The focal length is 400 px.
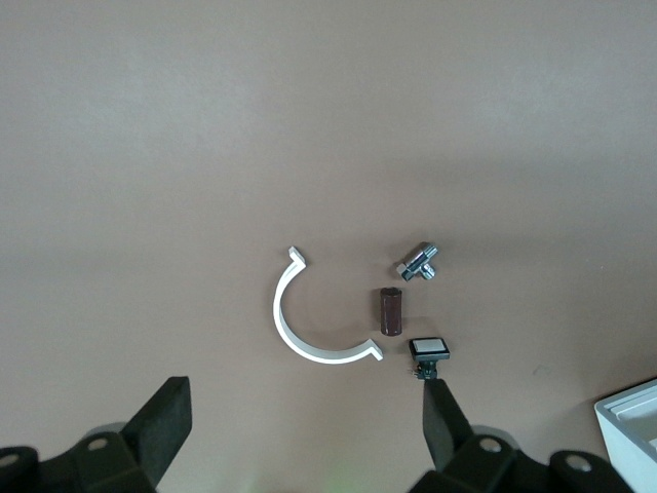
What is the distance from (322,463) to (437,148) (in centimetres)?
50.6

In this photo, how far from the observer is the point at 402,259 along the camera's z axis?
53.8cm

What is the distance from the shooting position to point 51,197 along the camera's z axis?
49.5cm

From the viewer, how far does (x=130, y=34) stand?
447 mm

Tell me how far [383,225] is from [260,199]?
16.3cm

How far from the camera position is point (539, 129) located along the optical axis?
0.50 meters

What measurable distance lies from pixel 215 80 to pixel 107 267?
0.918 feet

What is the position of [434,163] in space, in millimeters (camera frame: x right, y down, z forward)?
(131, -110, 504)

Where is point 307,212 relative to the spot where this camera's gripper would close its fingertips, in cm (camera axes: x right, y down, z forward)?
(-2.1, -11.2, 35.0)

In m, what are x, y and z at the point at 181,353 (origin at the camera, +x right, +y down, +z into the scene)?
(-0.214, 0.146, 0.563)

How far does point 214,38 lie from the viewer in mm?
452

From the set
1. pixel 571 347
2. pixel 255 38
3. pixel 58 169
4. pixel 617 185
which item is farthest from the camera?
pixel 571 347

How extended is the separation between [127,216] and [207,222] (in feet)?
0.33

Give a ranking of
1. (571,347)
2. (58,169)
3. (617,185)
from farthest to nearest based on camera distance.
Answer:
1. (571,347)
2. (617,185)
3. (58,169)

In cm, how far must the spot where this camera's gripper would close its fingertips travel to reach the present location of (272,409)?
47.3

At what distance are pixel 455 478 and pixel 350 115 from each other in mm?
450

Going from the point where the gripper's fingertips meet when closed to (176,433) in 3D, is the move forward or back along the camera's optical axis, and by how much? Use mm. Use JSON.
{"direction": "back", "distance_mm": 26}

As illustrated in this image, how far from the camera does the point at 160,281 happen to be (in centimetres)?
53.2

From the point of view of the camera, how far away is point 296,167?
498 mm

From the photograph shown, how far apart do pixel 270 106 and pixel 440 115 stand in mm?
208

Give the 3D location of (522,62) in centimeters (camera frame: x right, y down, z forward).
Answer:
(22.9, -22.7, 47.4)

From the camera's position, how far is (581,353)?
1.946ft

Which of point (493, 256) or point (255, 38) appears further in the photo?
point (493, 256)

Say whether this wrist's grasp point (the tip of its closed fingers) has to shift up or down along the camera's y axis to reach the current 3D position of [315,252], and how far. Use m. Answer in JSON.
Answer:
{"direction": "up", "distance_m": 0.061}

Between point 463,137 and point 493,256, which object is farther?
point 493,256

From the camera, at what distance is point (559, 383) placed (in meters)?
0.61
